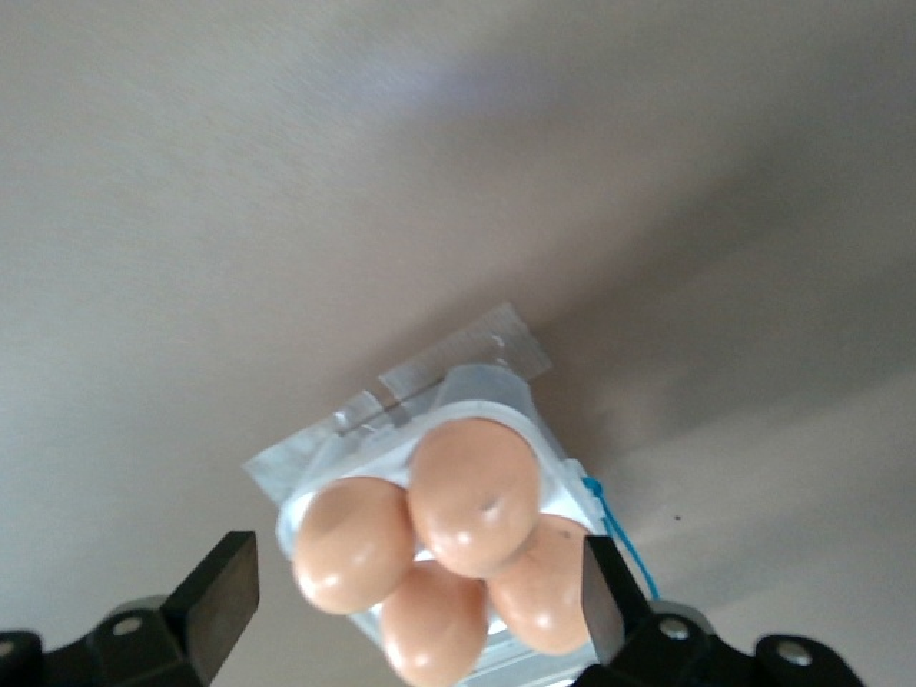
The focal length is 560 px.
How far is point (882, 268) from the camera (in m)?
0.179
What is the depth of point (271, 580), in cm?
25.5
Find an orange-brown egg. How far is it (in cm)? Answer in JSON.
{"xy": [354, 540], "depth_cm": 17.1}
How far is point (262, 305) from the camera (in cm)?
20.0
